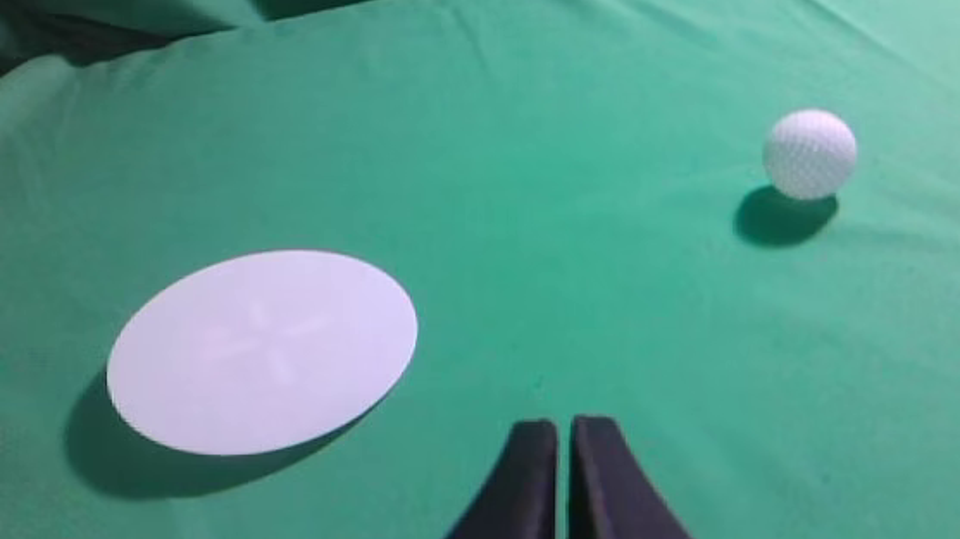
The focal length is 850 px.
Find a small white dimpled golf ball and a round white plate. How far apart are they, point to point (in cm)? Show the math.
Small white dimpled golf ball: pixel (810, 155), depth ≈ 36.3 cm
Round white plate: pixel (269, 348), depth ≈ 34.4 cm
Gap across the image ≈ 23.9 cm
Depth gap = 36.3 − 34.4 = 1.9 cm
Straight-line distance = √(gap across the image² + depth gap²) = √(23.9² + 1.9²) = 24.0 cm
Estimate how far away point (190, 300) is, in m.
0.368
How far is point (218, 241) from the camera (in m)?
0.424
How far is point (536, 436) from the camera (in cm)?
10.9
